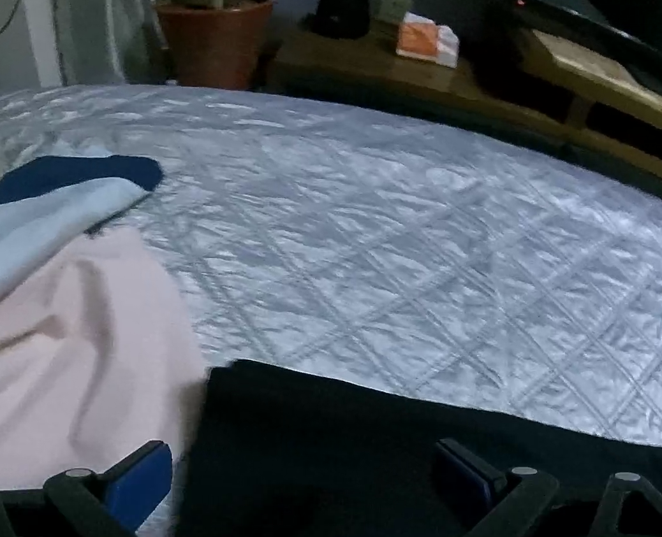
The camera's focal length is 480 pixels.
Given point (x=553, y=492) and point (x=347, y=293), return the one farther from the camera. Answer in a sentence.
That's point (x=347, y=293).
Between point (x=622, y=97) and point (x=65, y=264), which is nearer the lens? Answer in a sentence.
That would be point (x=65, y=264).
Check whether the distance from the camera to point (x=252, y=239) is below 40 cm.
Yes
